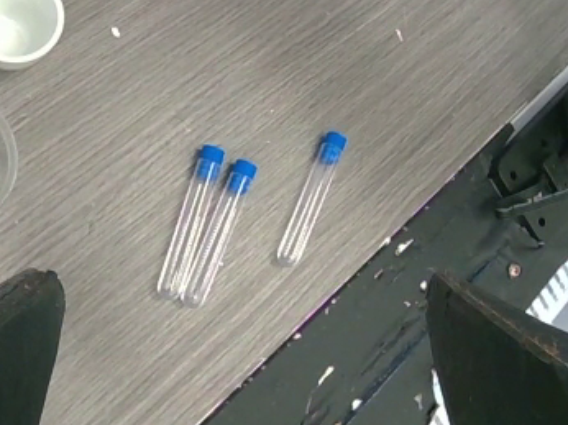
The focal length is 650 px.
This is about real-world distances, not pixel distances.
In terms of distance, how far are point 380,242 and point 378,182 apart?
0.120ft

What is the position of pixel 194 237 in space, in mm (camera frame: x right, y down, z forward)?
(-48, 13, 341)

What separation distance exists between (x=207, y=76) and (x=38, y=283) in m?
0.241

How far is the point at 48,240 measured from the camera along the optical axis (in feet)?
1.012

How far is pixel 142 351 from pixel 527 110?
1.051 feet

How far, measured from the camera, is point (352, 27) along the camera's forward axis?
1.323 ft

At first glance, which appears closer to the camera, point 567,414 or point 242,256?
point 567,414

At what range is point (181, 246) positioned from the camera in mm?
338

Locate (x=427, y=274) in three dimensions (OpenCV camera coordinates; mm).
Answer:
(91, 40, 414)

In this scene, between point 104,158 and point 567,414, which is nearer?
point 567,414

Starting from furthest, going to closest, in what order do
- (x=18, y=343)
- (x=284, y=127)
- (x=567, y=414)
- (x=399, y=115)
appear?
1. (x=399, y=115)
2. (x=284, y=127)
3. (x=18, y=343)
4. (x=567, y=414)

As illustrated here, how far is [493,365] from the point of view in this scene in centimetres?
11.1

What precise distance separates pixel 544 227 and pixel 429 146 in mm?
106

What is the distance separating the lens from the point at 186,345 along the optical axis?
1.103 feet

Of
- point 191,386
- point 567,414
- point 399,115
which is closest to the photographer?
point 567,414

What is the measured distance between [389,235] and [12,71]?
23.5 centimetres

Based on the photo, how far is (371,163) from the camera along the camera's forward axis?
1.315 ft

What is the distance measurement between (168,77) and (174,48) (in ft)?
0.057

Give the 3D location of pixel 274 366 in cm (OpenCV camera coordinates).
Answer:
(-0.5, 8.6, 35.9)

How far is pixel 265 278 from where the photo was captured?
0.360 meters

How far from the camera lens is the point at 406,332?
403mm

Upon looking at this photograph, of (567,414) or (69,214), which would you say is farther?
(69,214)

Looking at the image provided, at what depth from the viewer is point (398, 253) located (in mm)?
404
